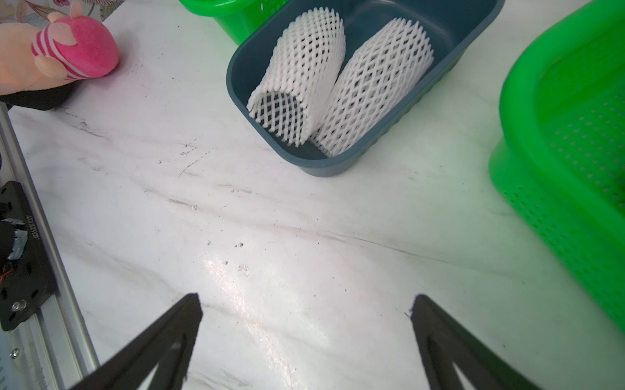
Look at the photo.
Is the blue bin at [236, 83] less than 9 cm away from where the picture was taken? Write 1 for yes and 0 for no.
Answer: 0
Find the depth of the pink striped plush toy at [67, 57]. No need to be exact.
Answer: 31 cm
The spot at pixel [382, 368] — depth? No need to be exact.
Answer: 18 cm
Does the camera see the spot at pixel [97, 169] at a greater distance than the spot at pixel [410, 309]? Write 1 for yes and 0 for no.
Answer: 1
